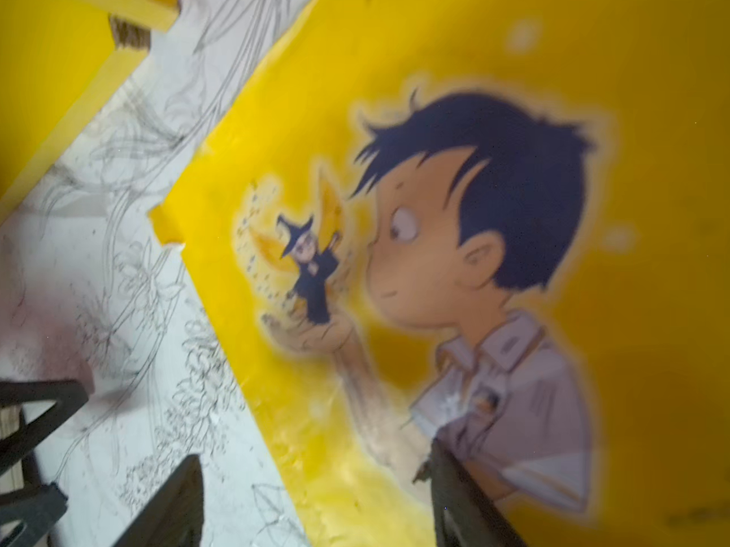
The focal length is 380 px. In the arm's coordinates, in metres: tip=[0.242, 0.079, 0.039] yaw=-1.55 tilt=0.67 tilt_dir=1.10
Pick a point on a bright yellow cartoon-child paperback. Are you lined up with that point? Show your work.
Bright yellow cartoon-child paperback: at (516, 209)
Going straight down, the gripper lands at: (345, 440)
Gap right in the picture: about 0.038 m
Gap up in the picture: about 0.061 m
Picture right, in the arm's axes = (cos(yaw), sin(yaw)) = (cos(-1.55), sin(-1.55)) = (0.021, -1.000)
Picture up, in the arm's axes = (-sin(yaw), cos(yaw)) = (1.000, 0.021)
Move = gap right * picture right + gap up * picture up = 0.038 * (0.021, -1.000) + 0.061 * (1.000, 0.021) = (0.062, -0.037) m
Goal = tip + move = (0.242, 0.079) + (0.062, -0.037) = (0.304, 0.042) m
Distance to move = sqrt(0.062^2 + (-0.037)^2) = 0.072 m
Lined up (within 0.02 m)? 0.072 >= 0.02, so no
